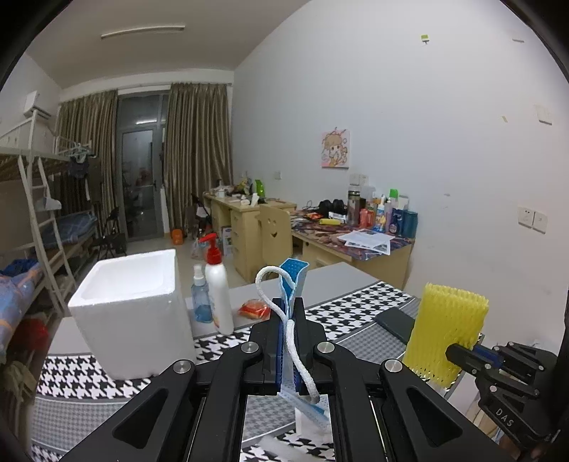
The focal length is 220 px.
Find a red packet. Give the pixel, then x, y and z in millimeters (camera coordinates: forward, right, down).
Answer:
(254, 309), at (453, -67, 133)

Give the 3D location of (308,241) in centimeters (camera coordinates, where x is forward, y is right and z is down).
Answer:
(105.4, 10.9, -2.7)

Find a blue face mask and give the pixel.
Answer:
(293, 281)

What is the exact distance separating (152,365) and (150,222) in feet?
12.404

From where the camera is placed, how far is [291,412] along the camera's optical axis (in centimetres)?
24.4

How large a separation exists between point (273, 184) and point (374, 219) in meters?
1.489

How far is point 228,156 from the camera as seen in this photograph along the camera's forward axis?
352.6 centimetres

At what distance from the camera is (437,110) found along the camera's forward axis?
31.23 inches

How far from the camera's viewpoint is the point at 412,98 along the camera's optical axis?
895 millimetres

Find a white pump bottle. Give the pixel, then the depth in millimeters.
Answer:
(219, 291), 366 millimeters

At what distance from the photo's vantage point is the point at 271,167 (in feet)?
7.975

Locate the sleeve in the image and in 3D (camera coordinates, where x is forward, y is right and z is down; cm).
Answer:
[446, 331], at (14.5, 14.2, 7.4)

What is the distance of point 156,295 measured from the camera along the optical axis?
0.778ft

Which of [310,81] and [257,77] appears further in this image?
[257,77]

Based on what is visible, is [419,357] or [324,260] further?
[324,260]

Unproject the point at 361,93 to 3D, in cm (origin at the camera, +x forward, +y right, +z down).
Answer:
(118.9, 52.5, -107.3)

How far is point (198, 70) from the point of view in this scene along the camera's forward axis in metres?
2.700

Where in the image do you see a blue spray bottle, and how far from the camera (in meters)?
(201,299), 0.418 meters

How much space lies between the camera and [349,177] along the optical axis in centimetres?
147.1

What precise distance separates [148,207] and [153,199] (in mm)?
168

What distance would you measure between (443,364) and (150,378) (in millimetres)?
412

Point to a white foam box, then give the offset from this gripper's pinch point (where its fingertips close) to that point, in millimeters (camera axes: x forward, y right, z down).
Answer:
(132, 306), offset (94, -198, 41)

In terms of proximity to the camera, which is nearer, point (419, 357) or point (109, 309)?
point (419, 357)
